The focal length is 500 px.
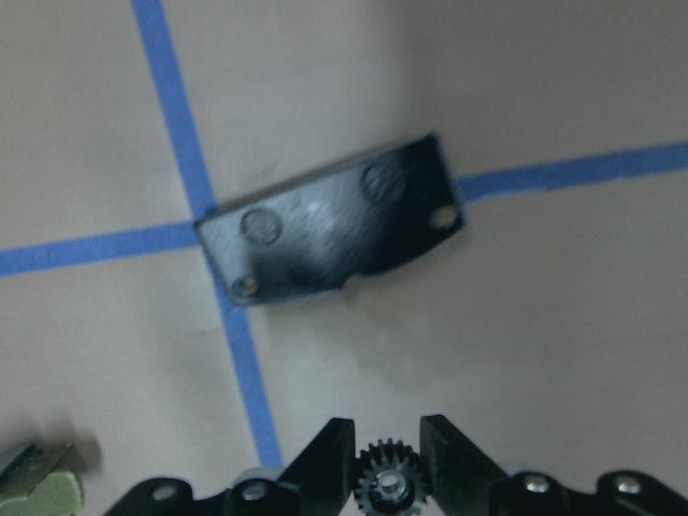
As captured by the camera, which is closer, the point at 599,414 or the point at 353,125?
the point at 353,125

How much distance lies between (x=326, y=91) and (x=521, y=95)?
2.55 inches

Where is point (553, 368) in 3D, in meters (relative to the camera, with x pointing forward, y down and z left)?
(0.193, 0.042, -0.080)

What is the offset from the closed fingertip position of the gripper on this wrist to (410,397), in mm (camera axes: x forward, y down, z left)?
(38, -3, -13)

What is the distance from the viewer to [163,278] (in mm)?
185

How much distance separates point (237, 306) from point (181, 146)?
6.1cm

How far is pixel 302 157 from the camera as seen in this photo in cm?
17.2

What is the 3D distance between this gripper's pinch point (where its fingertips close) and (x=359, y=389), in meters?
0.038

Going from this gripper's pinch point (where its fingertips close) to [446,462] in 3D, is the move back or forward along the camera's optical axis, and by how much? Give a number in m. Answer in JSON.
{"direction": "back", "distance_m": 0.037}

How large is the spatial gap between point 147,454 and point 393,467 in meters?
0.121

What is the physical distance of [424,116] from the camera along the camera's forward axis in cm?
16.7

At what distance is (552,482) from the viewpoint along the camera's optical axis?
0.352 ft

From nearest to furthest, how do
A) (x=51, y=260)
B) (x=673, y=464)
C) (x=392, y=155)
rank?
(x=392, y=155) < (x=51, y=260) < (x=673, y=464)

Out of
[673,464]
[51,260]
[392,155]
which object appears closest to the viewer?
[392,155]

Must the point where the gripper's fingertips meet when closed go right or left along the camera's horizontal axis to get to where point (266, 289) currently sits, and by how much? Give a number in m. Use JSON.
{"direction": "left", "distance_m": 0.041}

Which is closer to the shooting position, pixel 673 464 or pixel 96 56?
pixel 96 56

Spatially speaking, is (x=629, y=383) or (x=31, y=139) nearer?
(x=31, y=139)

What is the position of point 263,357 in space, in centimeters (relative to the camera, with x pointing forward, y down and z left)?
(19.4, 3.8, 3.2)

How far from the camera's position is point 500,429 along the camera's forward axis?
201 millimetres

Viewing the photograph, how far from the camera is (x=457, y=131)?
16.9cm

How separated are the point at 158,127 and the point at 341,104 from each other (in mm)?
63

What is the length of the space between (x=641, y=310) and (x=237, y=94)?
165 millimetres

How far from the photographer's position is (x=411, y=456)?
0.140 m

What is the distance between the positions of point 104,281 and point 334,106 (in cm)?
10.6

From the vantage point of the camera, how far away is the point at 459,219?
16.9 centimetres

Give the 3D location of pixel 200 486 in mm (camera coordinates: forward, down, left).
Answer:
(211, 96, 62)

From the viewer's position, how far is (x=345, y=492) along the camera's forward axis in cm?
11.0
